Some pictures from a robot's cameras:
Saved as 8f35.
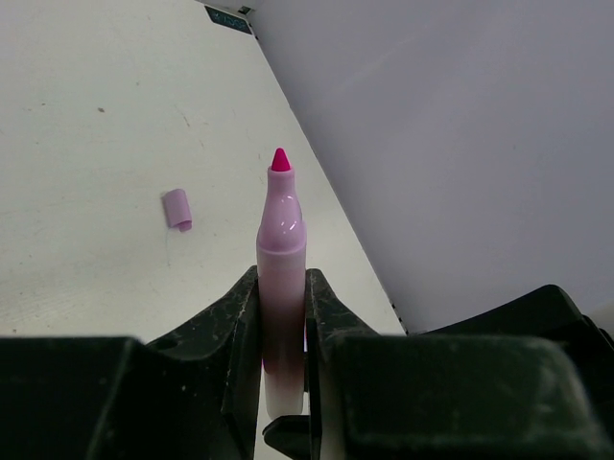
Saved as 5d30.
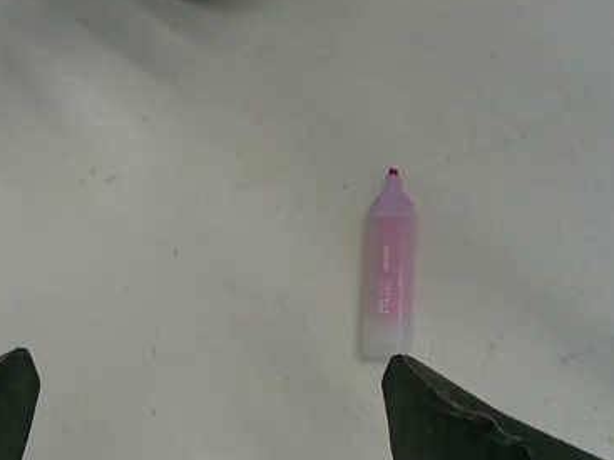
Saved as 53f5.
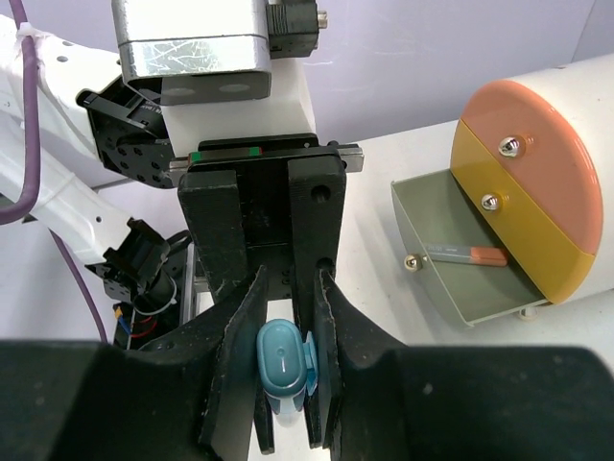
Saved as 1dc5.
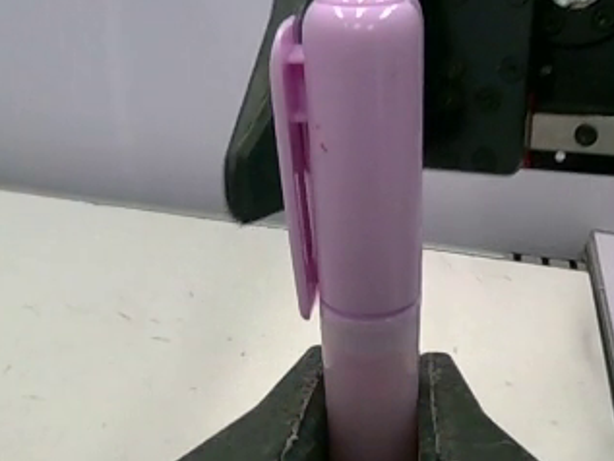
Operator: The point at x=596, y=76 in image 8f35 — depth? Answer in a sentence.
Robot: The point at x=596, y=76 in image 8f35 sits about 20.6 in away.
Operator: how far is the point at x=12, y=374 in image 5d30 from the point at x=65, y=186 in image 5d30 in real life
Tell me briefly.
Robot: roughly 11.2 in
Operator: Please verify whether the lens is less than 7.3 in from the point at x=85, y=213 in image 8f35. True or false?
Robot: false
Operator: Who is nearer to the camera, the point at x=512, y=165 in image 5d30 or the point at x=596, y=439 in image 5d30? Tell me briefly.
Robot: The point at x=596, y=439 in image 5d30.
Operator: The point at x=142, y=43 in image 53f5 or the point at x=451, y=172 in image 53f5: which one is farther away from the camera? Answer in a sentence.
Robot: It would be the point at x=451, y=172 in image 53f5.
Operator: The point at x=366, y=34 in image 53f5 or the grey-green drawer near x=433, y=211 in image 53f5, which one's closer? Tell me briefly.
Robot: the grey-green drawer near x=433, y=211 in image 53f5
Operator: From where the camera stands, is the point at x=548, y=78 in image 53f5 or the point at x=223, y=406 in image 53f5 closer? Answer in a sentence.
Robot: The point at x=223, y=406 in image 53f5 sits closer.
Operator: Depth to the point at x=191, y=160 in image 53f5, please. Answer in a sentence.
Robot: I'd say 5.7 in.
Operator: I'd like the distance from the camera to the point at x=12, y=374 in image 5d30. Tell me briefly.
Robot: Approximately 5.0 in.
